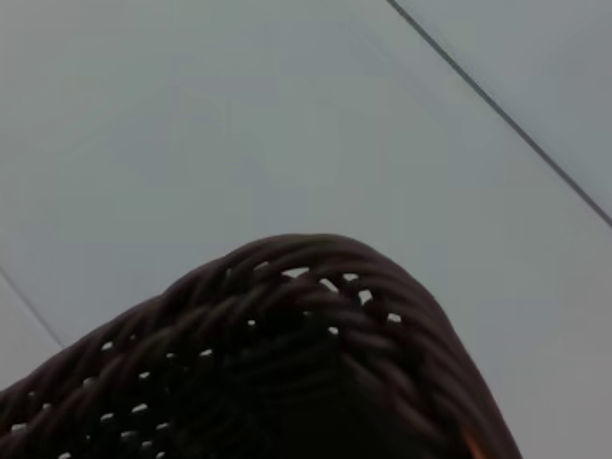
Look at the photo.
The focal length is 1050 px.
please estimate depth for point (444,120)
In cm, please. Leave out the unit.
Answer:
50
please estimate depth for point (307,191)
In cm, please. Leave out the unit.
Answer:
49
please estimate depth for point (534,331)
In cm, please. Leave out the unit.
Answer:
48
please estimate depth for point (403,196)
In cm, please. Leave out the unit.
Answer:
49
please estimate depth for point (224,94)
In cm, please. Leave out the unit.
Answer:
50
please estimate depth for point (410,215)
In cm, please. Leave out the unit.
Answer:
49
